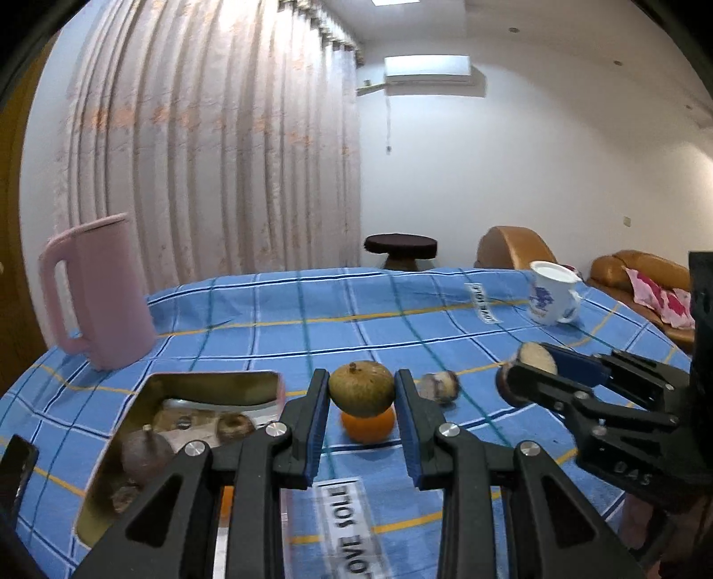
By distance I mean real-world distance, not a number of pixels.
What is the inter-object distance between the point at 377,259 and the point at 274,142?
5.296 ft

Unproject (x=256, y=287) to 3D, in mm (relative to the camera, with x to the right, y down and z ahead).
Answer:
(-170, -33, 436)

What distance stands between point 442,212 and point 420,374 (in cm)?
247.1

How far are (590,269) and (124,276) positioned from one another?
320.2 centimetres

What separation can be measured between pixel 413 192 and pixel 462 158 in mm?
597

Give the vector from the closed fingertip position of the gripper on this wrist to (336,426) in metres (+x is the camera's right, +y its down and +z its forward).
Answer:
(-0.020, 0.075, 0.103)

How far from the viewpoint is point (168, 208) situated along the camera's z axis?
2.749 feet

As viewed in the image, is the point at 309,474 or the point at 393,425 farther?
the point at 393,425

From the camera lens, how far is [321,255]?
2.161 metres

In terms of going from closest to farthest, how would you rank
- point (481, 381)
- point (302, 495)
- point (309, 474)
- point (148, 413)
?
point (309, 474), point (302, 495), point (148, 413), point (481, 381)

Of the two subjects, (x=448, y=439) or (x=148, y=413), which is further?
(x=148, y=413)

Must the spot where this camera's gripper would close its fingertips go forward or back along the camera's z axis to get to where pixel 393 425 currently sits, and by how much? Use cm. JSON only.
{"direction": "forward", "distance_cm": 8.1}

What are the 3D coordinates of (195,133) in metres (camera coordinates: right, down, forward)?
(-0.742, -0.786, 0.894)

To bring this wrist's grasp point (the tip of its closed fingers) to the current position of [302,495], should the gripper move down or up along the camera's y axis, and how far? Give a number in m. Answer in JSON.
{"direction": "down", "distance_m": 0.106}

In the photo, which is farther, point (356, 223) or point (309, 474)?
point (356, 223)

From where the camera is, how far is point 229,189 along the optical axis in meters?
1.158

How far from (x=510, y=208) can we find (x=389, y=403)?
2.702 metres

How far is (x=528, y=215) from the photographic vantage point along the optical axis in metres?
2.144

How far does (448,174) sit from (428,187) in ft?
0.782

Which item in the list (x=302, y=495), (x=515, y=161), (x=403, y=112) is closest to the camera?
(x=302, y=495)

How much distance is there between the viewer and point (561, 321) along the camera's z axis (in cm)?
40.2

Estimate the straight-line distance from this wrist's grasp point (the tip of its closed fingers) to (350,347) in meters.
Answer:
0.235

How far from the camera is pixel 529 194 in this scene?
6.764 ft

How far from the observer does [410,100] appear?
6.772 ft

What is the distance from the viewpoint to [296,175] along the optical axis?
163.3 centimetres

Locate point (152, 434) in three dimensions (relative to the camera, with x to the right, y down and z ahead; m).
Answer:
(-0.153, 0.094, 0.143)

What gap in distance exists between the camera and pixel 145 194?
2.437ft
